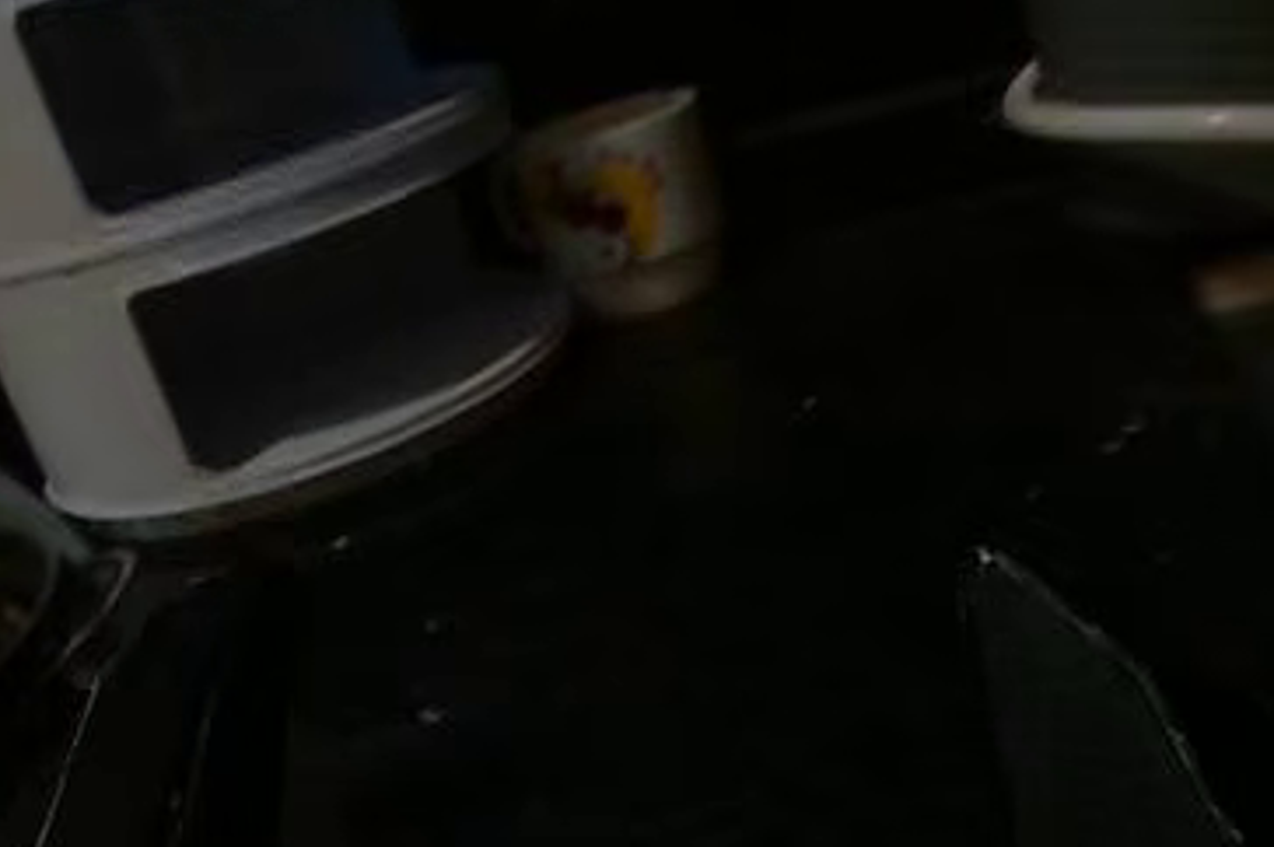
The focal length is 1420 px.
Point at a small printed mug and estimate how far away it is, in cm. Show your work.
Pixel: (614, 190)
Edges: (595, 108), (642, 313)
Apparent span = sqrt((642 - 595)^2 + (313 - 108)^2) = 210 px
Actual span: about 8.7 cm
Depth = focal length * actual span / apparent span = 1420 * 8.7 / 210 = 58.8 cm
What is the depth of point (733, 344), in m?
0.527
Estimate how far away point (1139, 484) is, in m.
0.351
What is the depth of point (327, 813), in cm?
31.7
